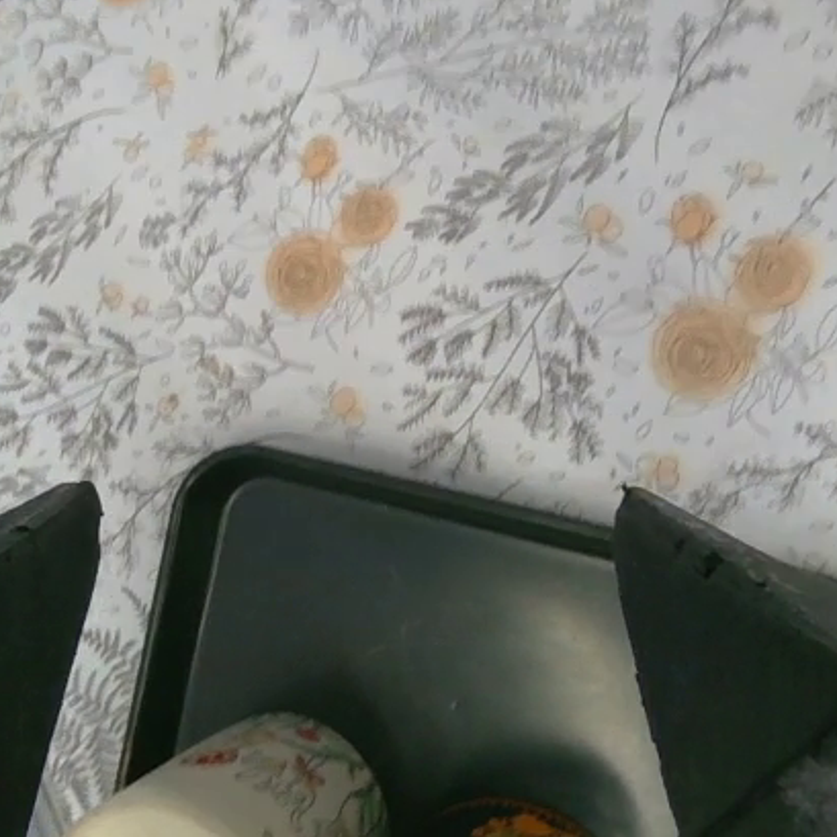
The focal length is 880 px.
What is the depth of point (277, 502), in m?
0.415
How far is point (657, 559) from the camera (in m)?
0.124
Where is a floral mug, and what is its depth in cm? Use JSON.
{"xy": [258, 803], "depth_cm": 31.7}
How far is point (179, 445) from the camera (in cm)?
43.5
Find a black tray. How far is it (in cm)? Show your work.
Position in the image: (391, 606)
Edge pixels: (409, 823), (465, 496)
Size in the image = √((465 - 409)² + (823 - 496)²) = 332 px
True size ≈ 14.8 cm
Depth = focal length · true size / size in the image = 880 · 14.8 / 332 = 39.2 cm
